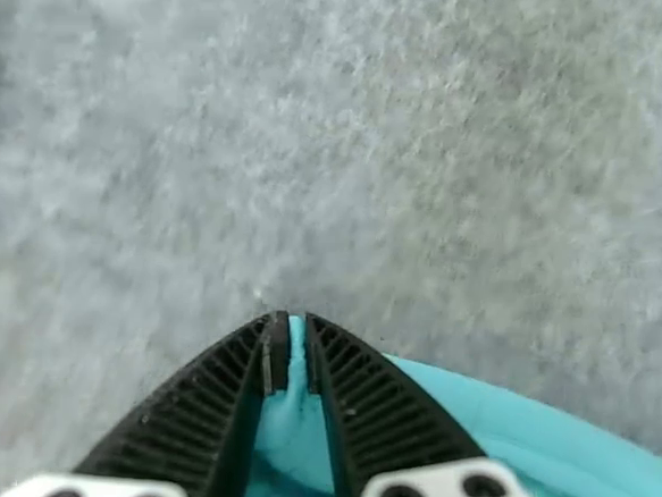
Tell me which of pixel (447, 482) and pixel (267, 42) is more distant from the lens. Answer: Pixel (267, 42).
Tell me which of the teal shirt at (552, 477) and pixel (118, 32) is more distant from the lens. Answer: The teal shirt at (552, 477).
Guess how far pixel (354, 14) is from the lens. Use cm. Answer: 11.0 cm.
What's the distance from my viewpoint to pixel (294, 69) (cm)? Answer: 10.9 cm.
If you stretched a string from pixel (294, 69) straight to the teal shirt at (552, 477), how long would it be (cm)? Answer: 11.1 cm.
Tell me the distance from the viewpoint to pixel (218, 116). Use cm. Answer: 10.6 cm.
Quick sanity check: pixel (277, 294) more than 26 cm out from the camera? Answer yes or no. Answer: No.
